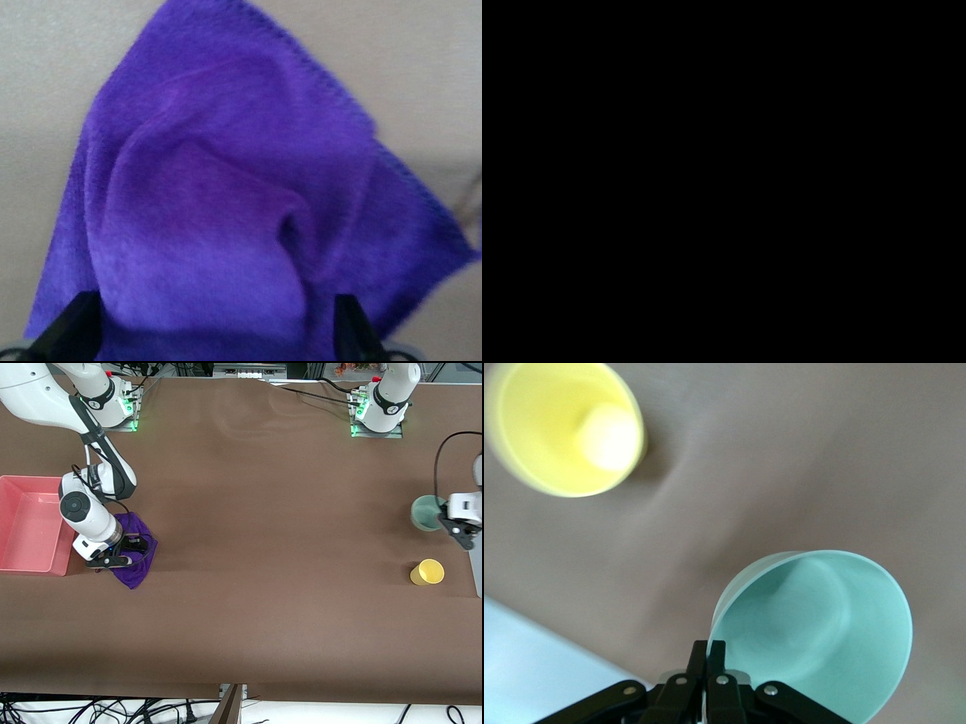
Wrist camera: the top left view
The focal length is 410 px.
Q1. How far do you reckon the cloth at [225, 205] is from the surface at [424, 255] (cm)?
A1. roughly 8 cm

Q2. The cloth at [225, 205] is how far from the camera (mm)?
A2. roughly 135 mm

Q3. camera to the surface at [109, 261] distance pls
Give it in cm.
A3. roughly 14 cm

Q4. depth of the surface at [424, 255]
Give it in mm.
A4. roughly 161 mm

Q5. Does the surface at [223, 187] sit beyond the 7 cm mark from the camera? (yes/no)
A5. yes

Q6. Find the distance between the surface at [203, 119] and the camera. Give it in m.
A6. roughly 0.15 m

